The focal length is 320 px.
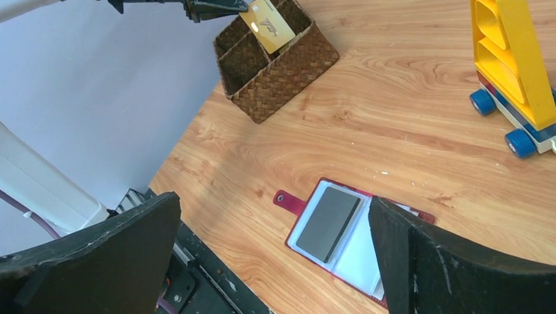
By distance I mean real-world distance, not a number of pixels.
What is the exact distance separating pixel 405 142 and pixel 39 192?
0.45 m

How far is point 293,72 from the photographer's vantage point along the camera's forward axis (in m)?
0.54

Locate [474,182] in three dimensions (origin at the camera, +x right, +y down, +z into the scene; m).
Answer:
(0.197, 0.025, 0.315)

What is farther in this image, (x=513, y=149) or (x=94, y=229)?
(x=513, y=149)

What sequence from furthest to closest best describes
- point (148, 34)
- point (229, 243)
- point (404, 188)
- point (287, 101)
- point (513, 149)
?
point (148, 34) → point (287, 101) → point (229, 243) → point (404, 188) → point (513, 149)

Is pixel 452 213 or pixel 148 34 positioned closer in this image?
pixel 452 213

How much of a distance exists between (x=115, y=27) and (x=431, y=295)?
765mm

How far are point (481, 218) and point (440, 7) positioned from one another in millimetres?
322

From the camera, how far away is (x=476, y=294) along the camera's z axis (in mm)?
63

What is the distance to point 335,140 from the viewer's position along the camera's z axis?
458 mm

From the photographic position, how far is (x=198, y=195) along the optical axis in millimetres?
601

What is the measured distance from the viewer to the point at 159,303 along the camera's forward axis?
0.48m

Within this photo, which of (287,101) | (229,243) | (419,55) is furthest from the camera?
(287,101)

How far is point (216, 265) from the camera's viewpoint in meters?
0.48

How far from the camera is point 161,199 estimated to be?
0.13 m

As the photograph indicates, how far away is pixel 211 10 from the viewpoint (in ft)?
1.67

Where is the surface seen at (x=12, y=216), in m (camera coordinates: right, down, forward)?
(-0.535, 0.120, 0.653)

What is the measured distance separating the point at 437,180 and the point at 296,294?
0.21 meters

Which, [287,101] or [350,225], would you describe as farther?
[287,101]

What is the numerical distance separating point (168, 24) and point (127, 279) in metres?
0.74

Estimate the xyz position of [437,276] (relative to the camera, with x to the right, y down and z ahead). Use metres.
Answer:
(0.040, 0.030, 0.079)

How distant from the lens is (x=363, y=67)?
0.50 meters

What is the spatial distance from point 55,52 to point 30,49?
0.122ft
